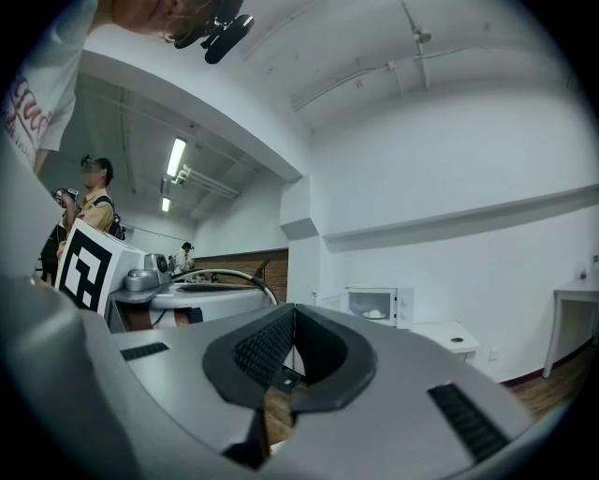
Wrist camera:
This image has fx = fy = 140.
Tell me if the microwave at (372, 305) is nearer to the camera than 0.3 m.
(a) No (b) Yes
-> a
Need depth of the spot at pixel (349, 254) from the camera.
(a) 1.3 m (b) 0.8 m
-> a
Depth to the spot at pixel (249, 193), please.
(a) 1.7 m (b) 2.7 m
-> b
Give the depth of the spot at pixel (403, 141) relative to the camera.
(a) 1.0 m (b) 0.5 m
-> a
how far away is the microwave at (372, 305) from the spot at pixel (249, 193)
(a) 2.8 m (b) 4.9 m (c) 1.5 m (d) 0.9 m
-> a
Compute the depth of the spot at pixel (371, 209) in camera coordinates.
(a) 1.1 m (b) 1.8 m
-> a
